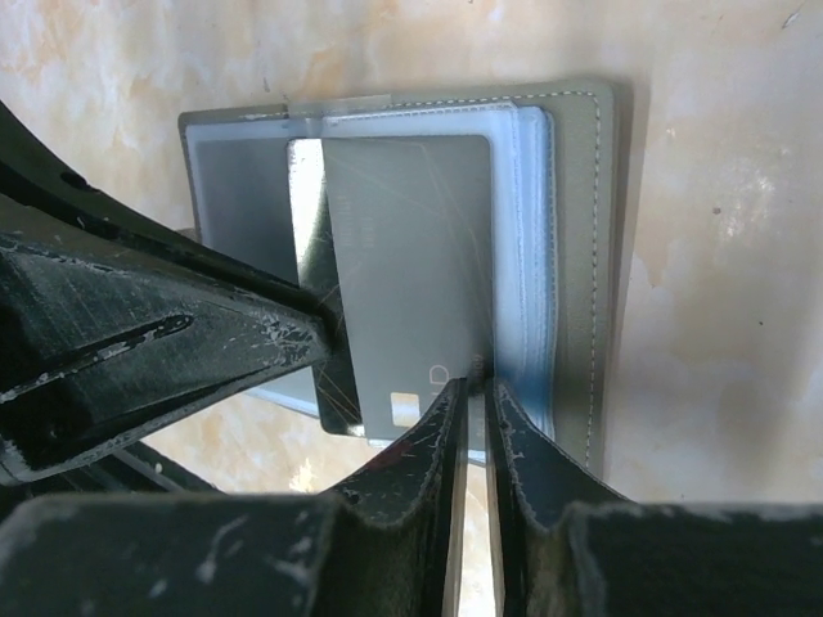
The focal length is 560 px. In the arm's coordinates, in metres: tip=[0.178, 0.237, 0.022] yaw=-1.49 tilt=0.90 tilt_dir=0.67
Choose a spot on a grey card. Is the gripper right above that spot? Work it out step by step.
Grey card: at (405, 183)
Where the gripper would land: (499, 379)
Offset right in the picture: about -0.020 m
Offset up in the picture: about 0.055 m
Picture right, in the arm's axes = (cos(yaw), sin(yaw)) = (cos(-1.49), sin(-1.49)) = (0.081, -0.997)
Picture up, in the arm's axes = (-sin(yaw), cos(yaw)) = (0.997, 0.081)
Move = offset right * picture right + offset up * picture up = -0.020 * (0.081, -0.997) + 0.055 * (0.997, 0.081) = (0.053, 0.024) m
Goal = tip + move = (0.178, 0.237) + (0.053, 0.024) = (0.231, 0.261) m
Distance to move = sqrt(0.053^2 + 0.024^2) = 0.058 m
Lined up (within 0.02 m)? 0.058 >= 0.02, so no
